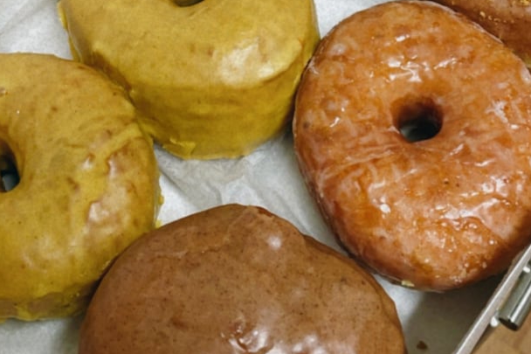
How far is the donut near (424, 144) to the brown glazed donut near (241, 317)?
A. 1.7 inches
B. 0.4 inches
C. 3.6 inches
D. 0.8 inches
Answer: C.
